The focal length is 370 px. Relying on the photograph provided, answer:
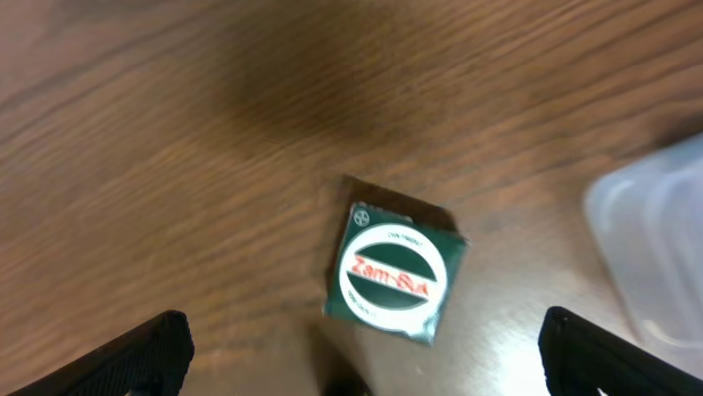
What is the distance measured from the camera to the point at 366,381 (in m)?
0.234

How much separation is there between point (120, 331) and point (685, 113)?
378mm

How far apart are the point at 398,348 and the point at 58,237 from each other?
25.0 centimetres

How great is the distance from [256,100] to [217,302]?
0.135 m

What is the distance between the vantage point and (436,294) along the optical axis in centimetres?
19.6

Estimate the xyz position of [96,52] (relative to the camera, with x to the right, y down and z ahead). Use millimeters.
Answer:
(-174, -99, 252)

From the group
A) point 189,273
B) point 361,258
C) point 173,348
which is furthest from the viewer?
point 189,273

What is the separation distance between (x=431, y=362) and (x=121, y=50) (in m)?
0.288

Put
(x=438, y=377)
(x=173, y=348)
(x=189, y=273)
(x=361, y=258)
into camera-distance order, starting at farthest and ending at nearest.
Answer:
1. (x=189, y=273)
2. (x=438, y=377)
3. (x=361, y=258)
4. (x=173, y=348)

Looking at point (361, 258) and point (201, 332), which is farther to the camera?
point (201, 332)

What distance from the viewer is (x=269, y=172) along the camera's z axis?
23.7 centimetres

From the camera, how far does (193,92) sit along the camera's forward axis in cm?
24.2

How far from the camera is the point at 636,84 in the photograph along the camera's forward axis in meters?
0.202

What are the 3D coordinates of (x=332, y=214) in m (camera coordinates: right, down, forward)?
(-0.012, 0.010, 0.232)

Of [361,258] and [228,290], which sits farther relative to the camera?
[228,290]

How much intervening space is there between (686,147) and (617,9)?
0.085 metres

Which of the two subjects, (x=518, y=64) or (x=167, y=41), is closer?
(x=518, y=64)

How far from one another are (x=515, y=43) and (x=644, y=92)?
75 millimetres

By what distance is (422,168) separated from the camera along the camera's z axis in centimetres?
22.2

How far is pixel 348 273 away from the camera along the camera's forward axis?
7.99 inches

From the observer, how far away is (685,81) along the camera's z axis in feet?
0.649

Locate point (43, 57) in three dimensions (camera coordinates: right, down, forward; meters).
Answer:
(-0.215, -0.098, 0.258)

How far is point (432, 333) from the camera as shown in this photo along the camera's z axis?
20.0cm
